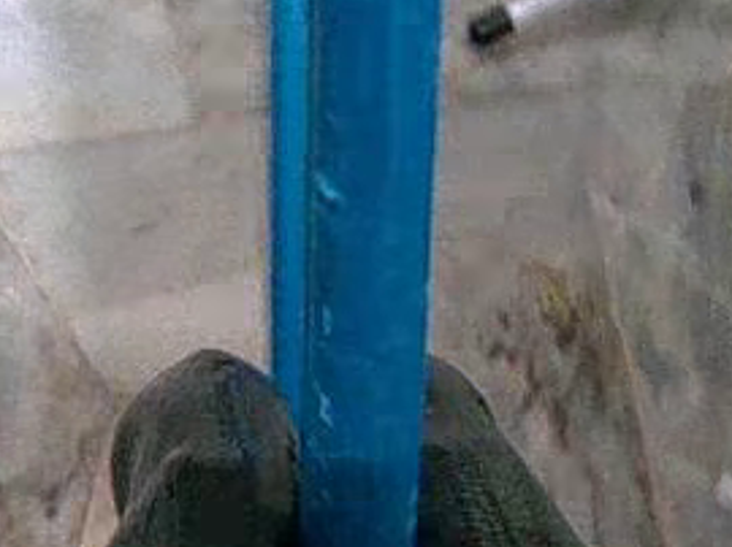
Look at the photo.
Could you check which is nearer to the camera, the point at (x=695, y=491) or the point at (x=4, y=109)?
the point at (x=4, y=109)
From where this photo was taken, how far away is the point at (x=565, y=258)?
38.3 inches
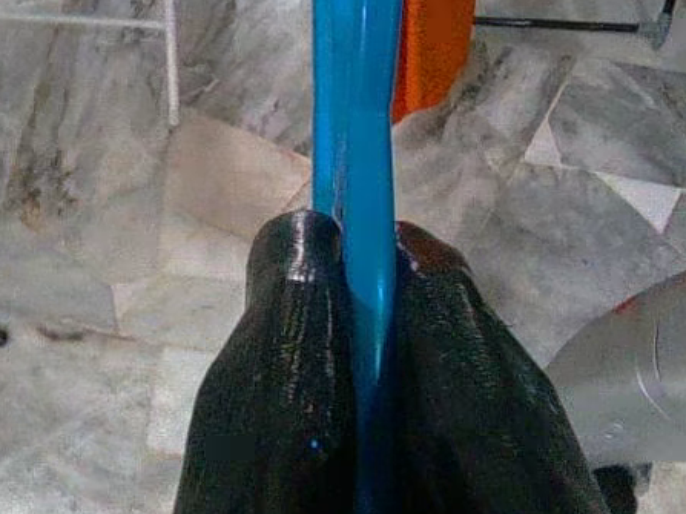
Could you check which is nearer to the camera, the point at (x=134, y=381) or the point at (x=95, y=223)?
the point at (x=134, y=381)
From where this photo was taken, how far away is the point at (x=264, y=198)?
40.6 inches
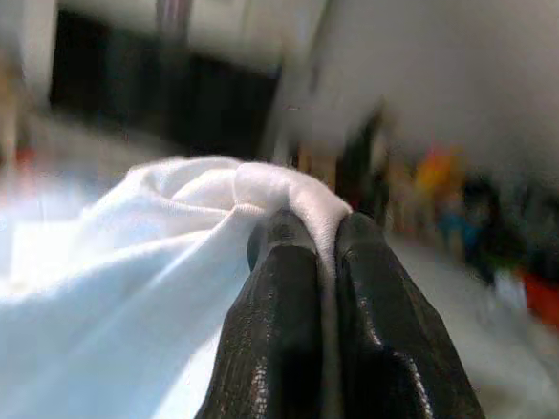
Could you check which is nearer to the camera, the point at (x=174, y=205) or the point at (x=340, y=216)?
the point at (x=340, y=216)
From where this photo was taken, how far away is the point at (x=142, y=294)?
4.2 inches
